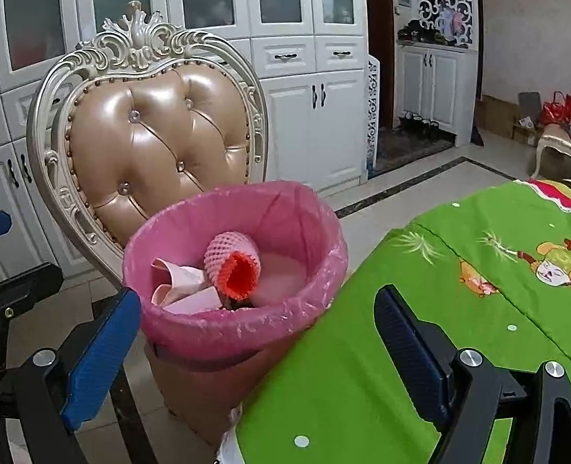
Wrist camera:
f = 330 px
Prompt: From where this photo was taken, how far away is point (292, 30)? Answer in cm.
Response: 142.1 cm.

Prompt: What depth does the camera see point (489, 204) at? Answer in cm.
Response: Somewhere near 46.3 cm.

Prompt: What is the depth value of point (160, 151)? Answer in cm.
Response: Around 55.3 cm.

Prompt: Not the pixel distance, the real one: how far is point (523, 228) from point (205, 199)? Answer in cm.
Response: I'd say 48.4 cm.

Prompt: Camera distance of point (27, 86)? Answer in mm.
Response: Approximately 897 mm.

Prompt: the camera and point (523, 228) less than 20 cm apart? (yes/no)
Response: No

